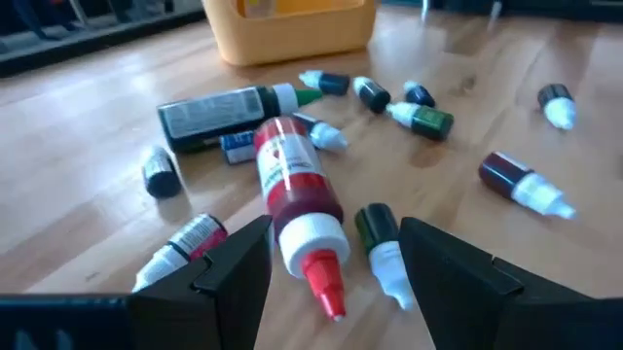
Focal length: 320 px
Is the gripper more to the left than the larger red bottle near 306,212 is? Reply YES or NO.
NO
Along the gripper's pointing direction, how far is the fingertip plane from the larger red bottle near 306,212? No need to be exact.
0.03 m
